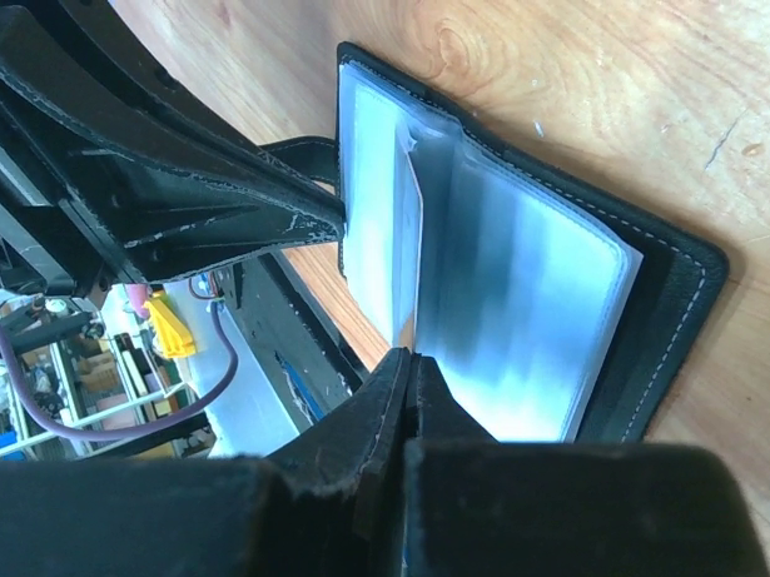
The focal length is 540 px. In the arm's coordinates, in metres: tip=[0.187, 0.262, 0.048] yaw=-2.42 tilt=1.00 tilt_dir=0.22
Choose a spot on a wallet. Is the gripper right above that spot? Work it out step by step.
Wallet: pixel (517, 275)
Where the gripper would land: (479, 335)
Gap right in the image ≈ 0.014 m
Gap up in the image ≈ 0.024 m
Image right, in the arm's axes = (cos(yaw), sin(yaw)) = (cos(-2.42), sin(-2.42)) = (-0.751, -0.661)
Image up, in the arm's axes = (-sin(yaw), cos(yaw)) = (0.661, -0.751)
Move = gap right × image right + gap up × image up = 0.014 × (-0.751, -0.661) + 0.024 × (0.661, -0.751) = (0.005, -0.027) m
New position = tip + move = (0.187, 0.262) + (0.005, -0.027) = (0.192, 0.235) m
Distance to move = √(0.005² + (-0.027)²) = 0.027 m
Lined up (within 0.02 m)? 0.027 ≥ 0.02, so no
